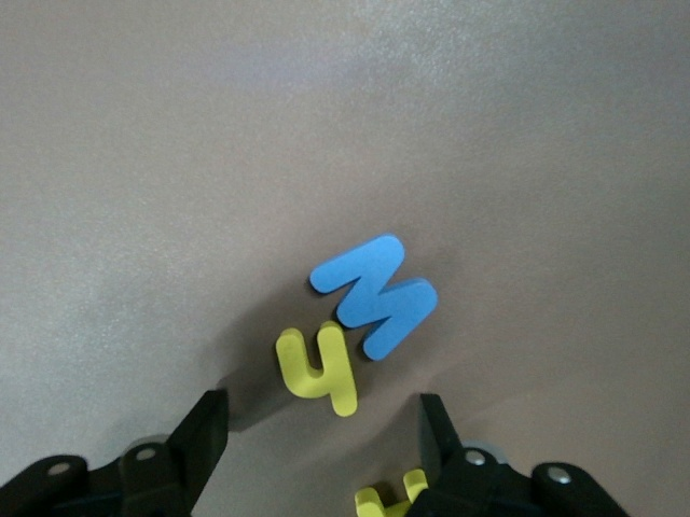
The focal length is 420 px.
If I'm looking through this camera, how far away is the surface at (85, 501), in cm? Around 10.2 centimeters.
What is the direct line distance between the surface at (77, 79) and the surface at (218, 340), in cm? Around 9.5 centimeters.
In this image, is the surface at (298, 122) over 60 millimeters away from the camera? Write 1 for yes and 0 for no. 1
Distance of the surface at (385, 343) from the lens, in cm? Around 14.1 centimeters.
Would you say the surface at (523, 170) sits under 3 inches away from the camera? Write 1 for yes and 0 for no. 0
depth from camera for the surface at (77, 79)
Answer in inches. Around 5.1 inches.
